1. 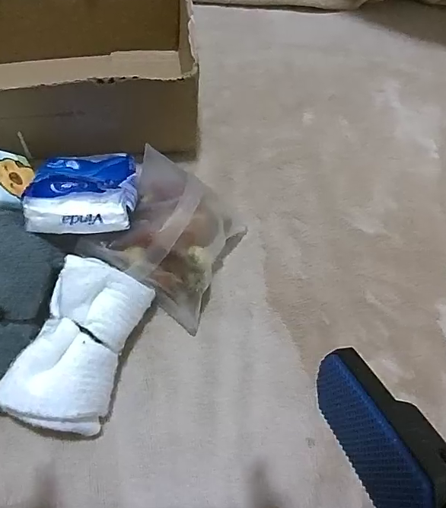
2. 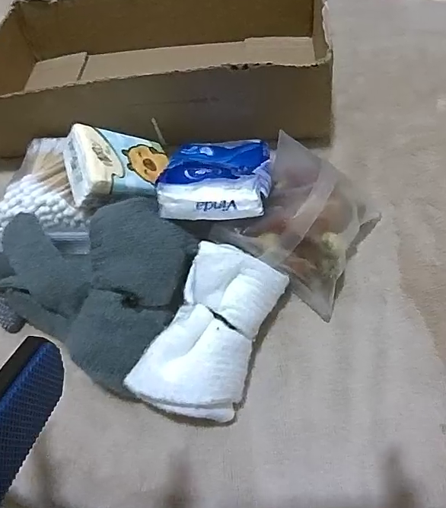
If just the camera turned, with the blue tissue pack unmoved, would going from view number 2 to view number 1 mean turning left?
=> no
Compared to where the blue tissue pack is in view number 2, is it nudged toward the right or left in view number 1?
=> left
